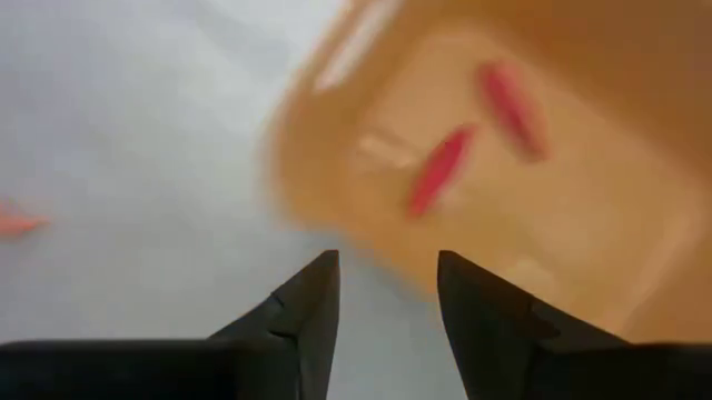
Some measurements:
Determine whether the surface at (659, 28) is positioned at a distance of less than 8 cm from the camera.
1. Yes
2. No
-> 2
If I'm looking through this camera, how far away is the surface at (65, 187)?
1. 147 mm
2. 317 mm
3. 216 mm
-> 3
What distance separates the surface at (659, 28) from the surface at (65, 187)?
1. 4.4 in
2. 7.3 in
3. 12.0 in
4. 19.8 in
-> 3
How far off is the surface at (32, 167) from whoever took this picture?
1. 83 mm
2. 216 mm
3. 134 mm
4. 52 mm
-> 2
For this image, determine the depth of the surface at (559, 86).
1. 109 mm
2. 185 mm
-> 2
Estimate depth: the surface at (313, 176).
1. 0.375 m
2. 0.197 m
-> 2
